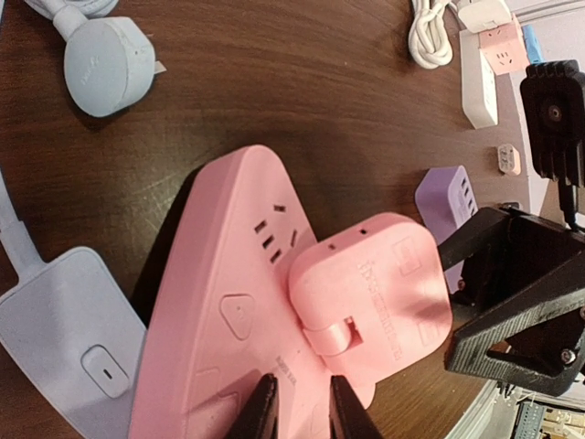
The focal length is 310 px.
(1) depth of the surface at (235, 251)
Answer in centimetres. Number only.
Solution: 9.7
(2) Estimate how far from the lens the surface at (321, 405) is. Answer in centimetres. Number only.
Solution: 12.0
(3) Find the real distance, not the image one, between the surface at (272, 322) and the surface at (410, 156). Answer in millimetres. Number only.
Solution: 188
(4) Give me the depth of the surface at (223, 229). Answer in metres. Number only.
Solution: 0.095
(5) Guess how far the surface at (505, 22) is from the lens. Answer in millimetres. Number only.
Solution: 275
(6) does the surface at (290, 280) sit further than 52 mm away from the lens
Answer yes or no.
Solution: Yes.
